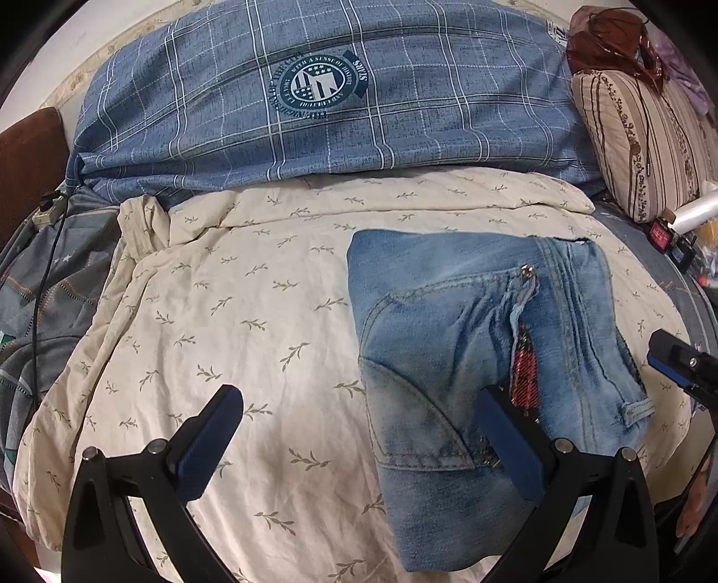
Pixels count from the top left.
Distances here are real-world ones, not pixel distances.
Please estimate how far pixel (399, 537) lies from pixel (527, 181). Tell me briefly.
Answer: Estimated: 45.0 centimetres.
Along the viewing direction, how far away is pixel (325, 209)? Tell me briefly.
Answer: Approximately 33.5 centimetres.
Pixel (365, 263) and pixel (325, 209): distance? Tell me briefly.
Answer: Roughly 17.6 centimetres in a straight line.
depth of pixel (334, 446)
Answer in a sentence.
Answer: It's 15.5 centimetres away.
Distance of pixel (399, 537) from camera < 6 centimetres? Answer yes or no.
Answer: No.
Let me know the depth of pixel (245, 344). Tell me briefly.
Answer: Estimated at 20.8 centimetres.
Is pixel (365, 263) less than 35 centimetres away from where the picture was taken? Answer yes or no.
Answer: Yes.
